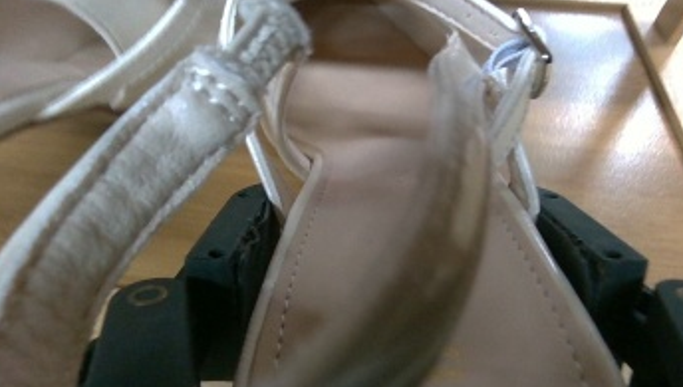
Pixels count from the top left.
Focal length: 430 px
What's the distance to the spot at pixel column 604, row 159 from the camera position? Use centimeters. 16 cm
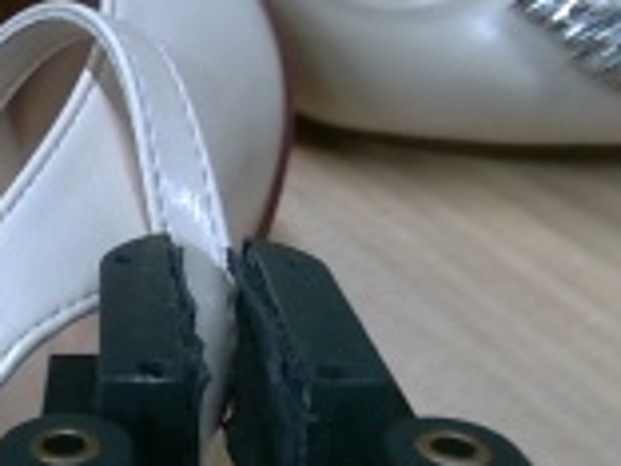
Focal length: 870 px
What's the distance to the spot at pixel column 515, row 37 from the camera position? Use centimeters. 18 cm
